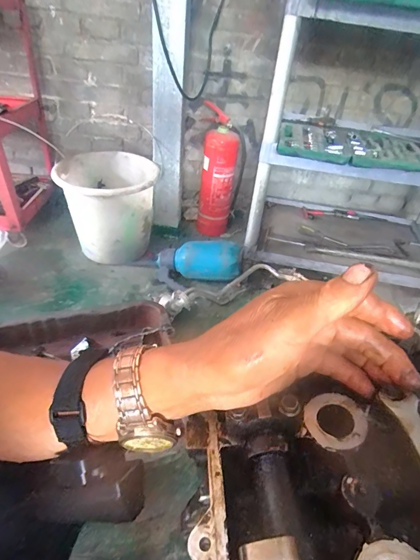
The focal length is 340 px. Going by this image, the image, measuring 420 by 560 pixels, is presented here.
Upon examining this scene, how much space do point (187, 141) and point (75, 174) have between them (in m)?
0.449

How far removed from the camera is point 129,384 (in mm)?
212

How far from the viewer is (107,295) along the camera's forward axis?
3.533 feet

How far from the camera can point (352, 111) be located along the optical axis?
1.369m

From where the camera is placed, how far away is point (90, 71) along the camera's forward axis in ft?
3.749

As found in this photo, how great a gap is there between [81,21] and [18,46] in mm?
225

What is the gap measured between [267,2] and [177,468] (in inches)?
50.26

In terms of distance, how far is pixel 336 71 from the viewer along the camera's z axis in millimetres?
1253

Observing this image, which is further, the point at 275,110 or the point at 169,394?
the point at 275,110

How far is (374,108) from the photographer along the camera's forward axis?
4.263ft

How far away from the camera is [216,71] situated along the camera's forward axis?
113.0cm

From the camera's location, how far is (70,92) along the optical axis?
118.4 cm

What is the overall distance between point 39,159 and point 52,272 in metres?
0.529

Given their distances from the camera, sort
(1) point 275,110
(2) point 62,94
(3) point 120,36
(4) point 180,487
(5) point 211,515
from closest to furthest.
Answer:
(5) point 211,515
(4) point 180,487
(1) point 275,110
(3) point 120,36
(2) point 62,94

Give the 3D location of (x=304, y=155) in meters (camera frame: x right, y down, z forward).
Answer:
(0.249, -0.330, 0.896)

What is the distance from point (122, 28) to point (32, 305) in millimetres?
891

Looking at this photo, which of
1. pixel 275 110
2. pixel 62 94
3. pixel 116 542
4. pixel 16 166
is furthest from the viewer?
pixel 16 166

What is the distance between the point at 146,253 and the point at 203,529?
3.605ft

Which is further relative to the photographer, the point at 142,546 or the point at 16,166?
the point at 16,166

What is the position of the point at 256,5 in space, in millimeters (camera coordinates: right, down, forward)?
(138, -822, 1014)

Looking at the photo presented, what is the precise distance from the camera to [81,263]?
1193 mm

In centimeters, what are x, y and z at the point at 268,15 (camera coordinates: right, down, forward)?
(18.2, -81.5, 104.5)
